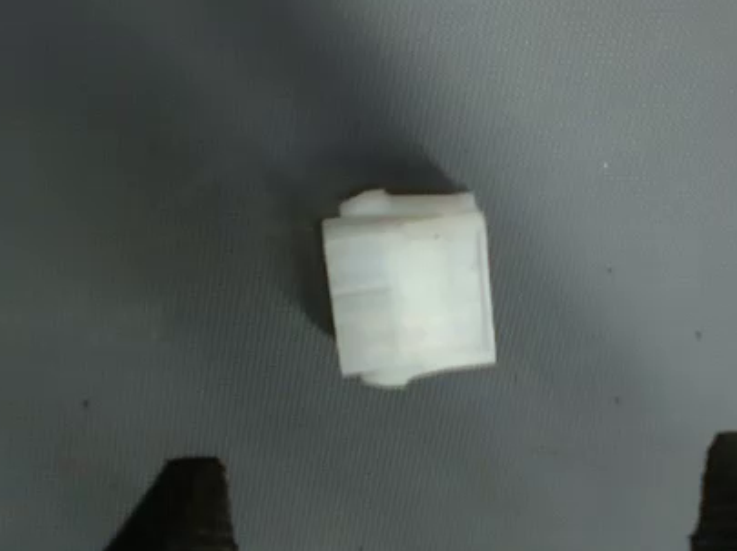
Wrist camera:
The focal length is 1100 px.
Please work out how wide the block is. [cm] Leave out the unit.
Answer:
2.4
